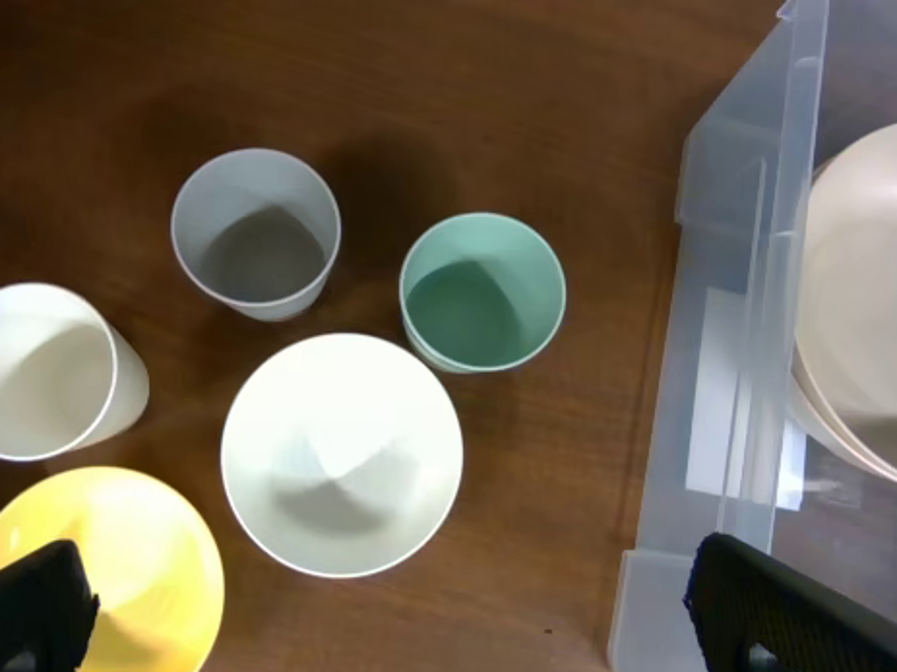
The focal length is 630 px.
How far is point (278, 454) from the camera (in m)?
0.348
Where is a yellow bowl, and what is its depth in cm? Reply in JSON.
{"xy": [105, 506], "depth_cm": 33.6}
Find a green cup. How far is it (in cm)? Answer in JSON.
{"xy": [483, 287], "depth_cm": 37.0}
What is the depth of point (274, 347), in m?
0.367
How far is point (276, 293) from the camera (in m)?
0.371
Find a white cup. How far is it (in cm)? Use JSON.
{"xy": [43, 380], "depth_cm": 34.2}
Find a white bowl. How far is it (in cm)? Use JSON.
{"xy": [341, 432], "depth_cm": 35.8}
